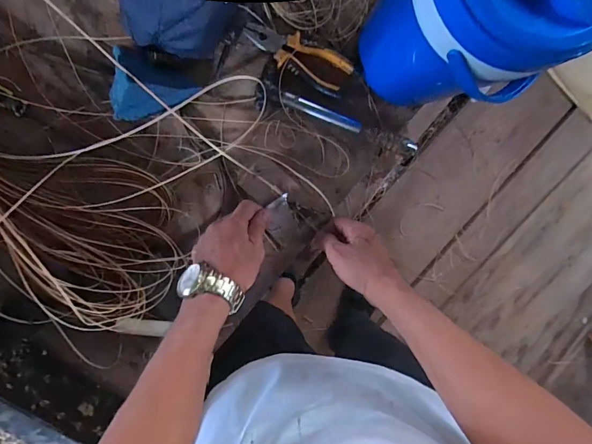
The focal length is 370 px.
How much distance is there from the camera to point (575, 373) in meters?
1.386

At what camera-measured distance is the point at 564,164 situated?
51.18 inches

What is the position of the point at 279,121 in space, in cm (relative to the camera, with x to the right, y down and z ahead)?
(-2.3, -14.0, 51.5)

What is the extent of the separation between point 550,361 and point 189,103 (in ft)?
5.154

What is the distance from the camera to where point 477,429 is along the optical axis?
0.324 metres

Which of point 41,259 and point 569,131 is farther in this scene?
point 569,131

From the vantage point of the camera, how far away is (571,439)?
10.98 inches

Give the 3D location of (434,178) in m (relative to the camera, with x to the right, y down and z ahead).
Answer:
(0.473, -0.149, 1.265)

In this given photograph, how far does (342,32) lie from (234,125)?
196 mm

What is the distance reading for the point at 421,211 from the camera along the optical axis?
4.182ft

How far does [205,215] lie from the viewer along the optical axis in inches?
20.72

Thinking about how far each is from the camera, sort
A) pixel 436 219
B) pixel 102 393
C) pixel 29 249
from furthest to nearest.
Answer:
pixel 436 219
pixel 102 393
pixel 29 249

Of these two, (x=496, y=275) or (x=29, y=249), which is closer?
(x=29, y=249)

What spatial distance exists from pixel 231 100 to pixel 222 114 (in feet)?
0.080

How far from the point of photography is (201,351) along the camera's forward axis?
1.195 feet

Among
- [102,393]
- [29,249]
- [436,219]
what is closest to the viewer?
[29,249]

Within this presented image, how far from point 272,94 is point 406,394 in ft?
1.397

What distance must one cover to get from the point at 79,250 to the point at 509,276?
1350mm

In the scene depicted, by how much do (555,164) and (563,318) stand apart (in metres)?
0.572

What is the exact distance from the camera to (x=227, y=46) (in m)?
0.487

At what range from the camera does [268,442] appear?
37.9 cm

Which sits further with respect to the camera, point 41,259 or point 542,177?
point 542,177

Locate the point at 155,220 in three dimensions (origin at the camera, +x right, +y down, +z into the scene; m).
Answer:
(-0.189, -0.003, 0.496)
